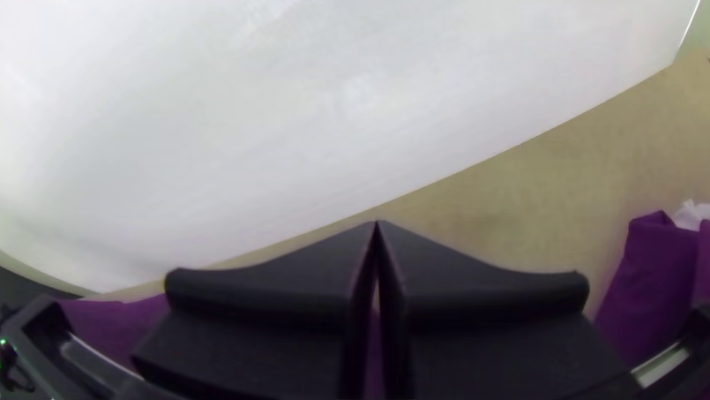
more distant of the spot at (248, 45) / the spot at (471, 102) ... The spot at (471, 102)
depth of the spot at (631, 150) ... 13.9 centimeters
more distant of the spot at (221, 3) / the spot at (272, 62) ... The spot at (272, 62)
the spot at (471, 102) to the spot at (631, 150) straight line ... 16.0 centimeters
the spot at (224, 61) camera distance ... 19.9 centimeters
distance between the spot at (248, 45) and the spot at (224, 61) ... 2.4 centimeters
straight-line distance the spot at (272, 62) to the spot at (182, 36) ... 7.6 centimeters
